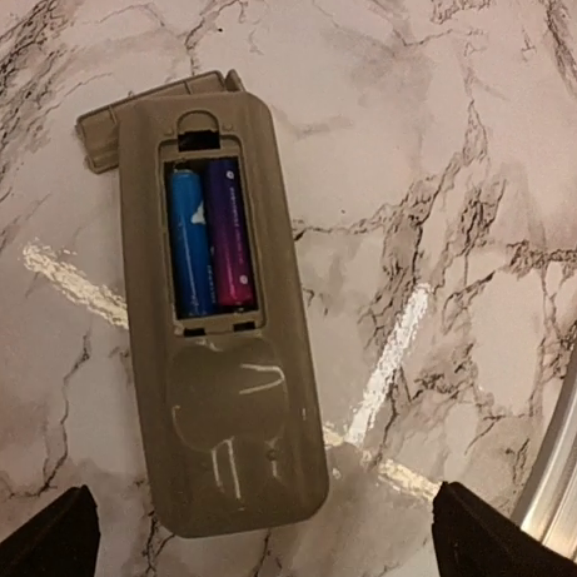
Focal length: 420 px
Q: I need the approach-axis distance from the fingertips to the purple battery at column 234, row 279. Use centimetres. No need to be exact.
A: 4
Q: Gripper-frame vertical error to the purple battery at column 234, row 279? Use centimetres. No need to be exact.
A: up by 5
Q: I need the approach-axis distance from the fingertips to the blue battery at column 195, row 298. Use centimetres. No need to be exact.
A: 4
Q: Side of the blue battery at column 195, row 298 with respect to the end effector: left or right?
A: left
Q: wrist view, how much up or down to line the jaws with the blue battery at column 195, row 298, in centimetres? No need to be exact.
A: up by 4
